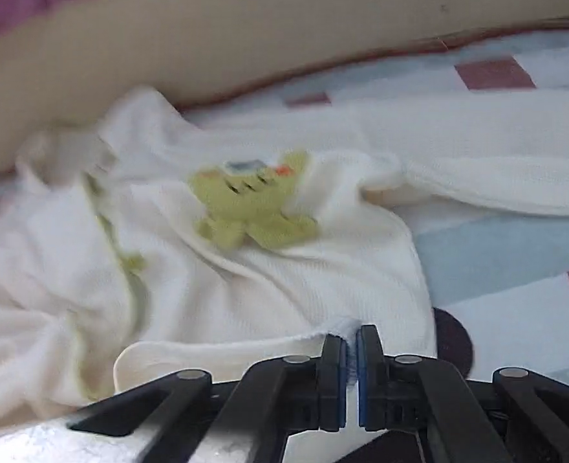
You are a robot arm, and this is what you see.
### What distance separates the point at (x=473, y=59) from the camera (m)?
It's about 0.459 meters away.

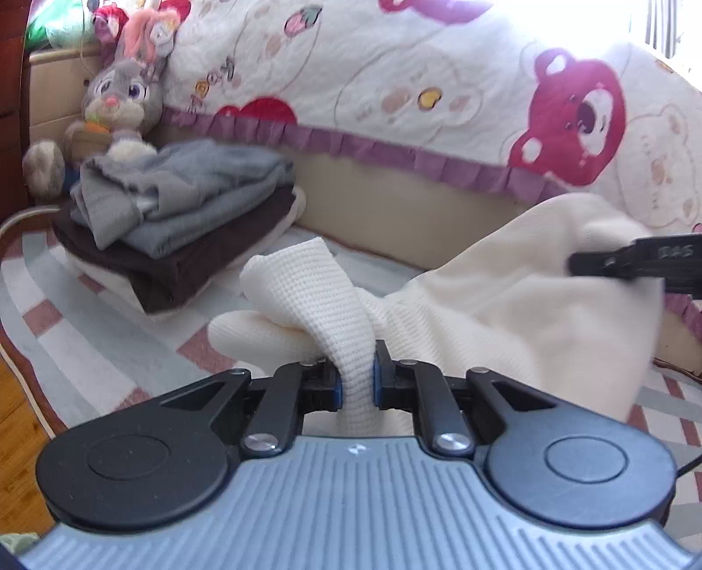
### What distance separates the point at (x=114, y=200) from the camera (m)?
It's about 0.270 meters away.

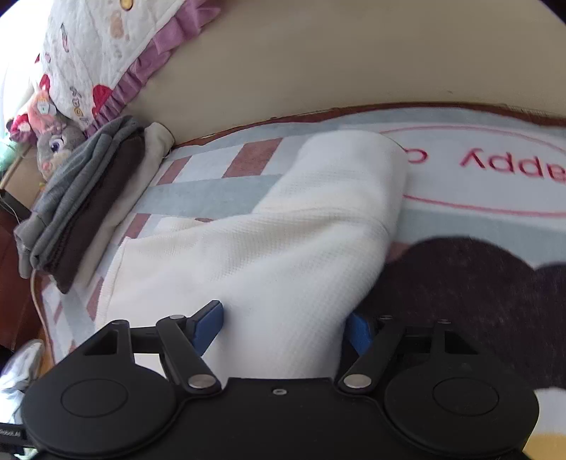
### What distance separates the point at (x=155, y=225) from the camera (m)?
It's about 0.364 meters away.

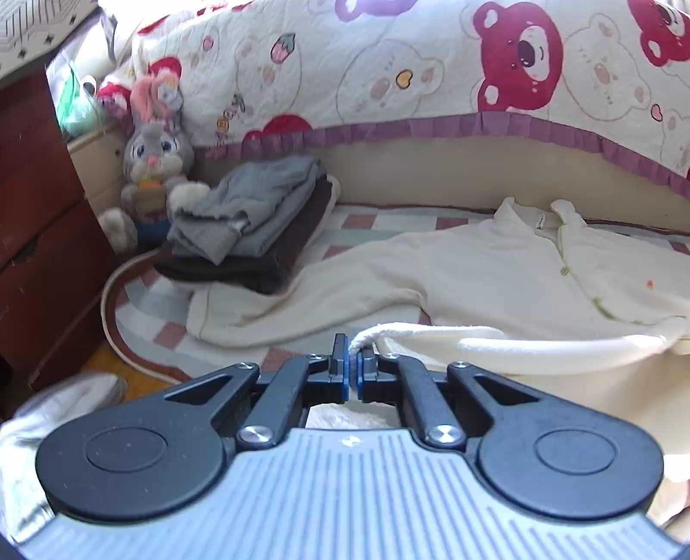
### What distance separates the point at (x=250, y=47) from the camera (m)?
It's about 0.622 meters away.

